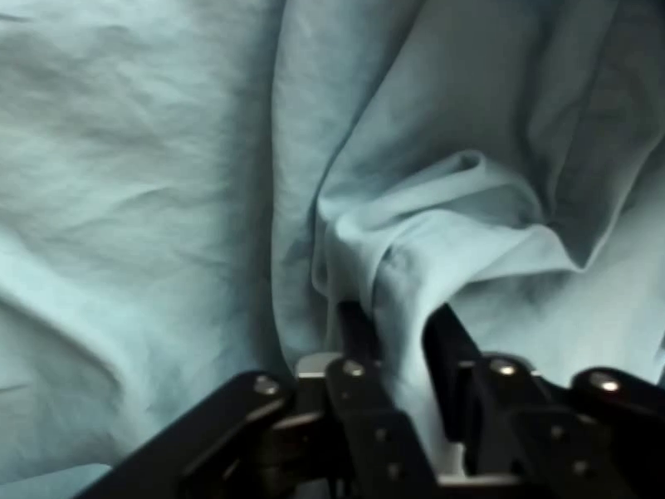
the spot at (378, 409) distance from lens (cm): 10.6
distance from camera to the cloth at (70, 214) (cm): 17.5
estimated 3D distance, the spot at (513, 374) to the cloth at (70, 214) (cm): 12.9
